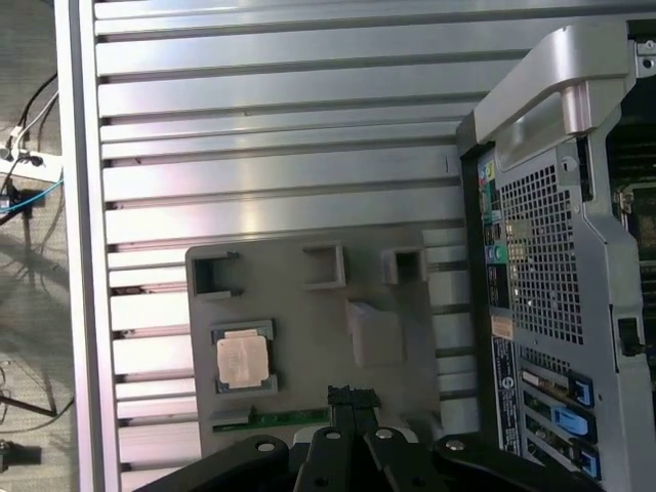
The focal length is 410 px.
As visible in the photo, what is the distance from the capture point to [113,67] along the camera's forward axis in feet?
1.235

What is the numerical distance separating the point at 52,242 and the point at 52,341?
11.49 inches

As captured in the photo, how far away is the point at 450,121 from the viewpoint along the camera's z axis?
1.255 feet

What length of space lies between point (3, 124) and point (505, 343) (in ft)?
4.813

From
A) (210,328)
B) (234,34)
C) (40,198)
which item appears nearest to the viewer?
(210,328)

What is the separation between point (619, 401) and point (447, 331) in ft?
0.567

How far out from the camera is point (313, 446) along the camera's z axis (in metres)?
0.105

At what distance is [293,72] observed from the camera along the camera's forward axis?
0.381 meters

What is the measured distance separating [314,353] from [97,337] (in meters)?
0.197

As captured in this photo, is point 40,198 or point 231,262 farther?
point 40,198

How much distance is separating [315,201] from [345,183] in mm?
33

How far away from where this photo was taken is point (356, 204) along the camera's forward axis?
37.7 centimetres

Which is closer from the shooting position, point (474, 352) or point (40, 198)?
point (474, 352)

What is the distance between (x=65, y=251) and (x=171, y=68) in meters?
1.037

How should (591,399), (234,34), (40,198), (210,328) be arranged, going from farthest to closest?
1. (40,198)
2. (234,34)
3. (210,328)
4. (591,399)

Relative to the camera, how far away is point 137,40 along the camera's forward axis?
38.0 centimetres

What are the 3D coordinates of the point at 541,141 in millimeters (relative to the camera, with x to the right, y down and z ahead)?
(139, -71, 261)

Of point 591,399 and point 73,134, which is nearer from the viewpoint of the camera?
point 591,399

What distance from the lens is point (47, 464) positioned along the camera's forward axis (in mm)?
1164

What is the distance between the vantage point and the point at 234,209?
37.4 cm

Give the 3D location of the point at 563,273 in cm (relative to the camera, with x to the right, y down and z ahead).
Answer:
(14.5, 1.4, 24.8)

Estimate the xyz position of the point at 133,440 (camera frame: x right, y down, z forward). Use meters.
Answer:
(-0.176, 0.172, 0.364)

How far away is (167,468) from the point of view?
364mm
